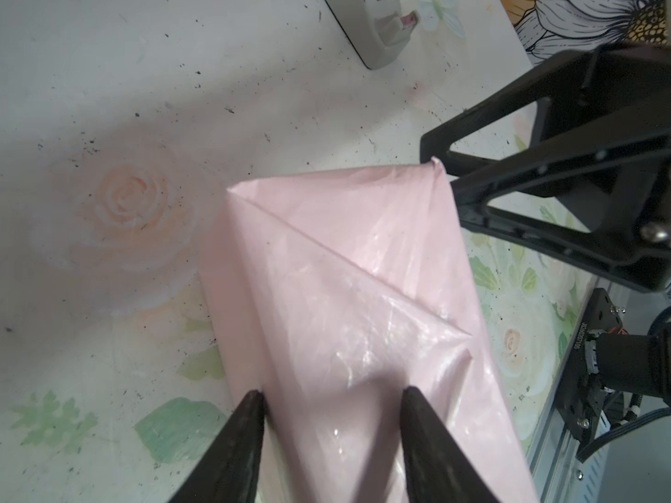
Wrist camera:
Which object, the grey tape dispenser at [375, 16] or the paper at [357, 277], has more distance to the camera? Tell me briefly.
=> That would be the grey tape dispenser.
Find the distance between the spot at [188, 369] and the camera. Tell me briefly.
=> About 18.4 cm.
Which sits closer to the camera, the spot at [291, 13] or the spot at [55, 73], in this frame? Tell me briefly.
=> The spot at [55, 73] is nearer.
Let me check the distance from the paper at [357, 277] to the spot at [140, 380]. Tell me briefly.
=> approx 15.1 cm
What's the camera depth reading for the spot at [55, 18]? Tell me briefly.
=> Approximately 17.2 cm.
Along the viewing direction, how far away is the spot at [140, 380]? Tell me briefly.
=> Approximately 17.2 cm.
From the spot at [188, 369], how far is the grey tape dispenser at [375, 16]? Tell me briefly.
=> About 29.9 cm, straight-line.
Tell me the distance between the camera and the spot at [367, 7]. Tell me briefly.
=> That's 25.9 cm.
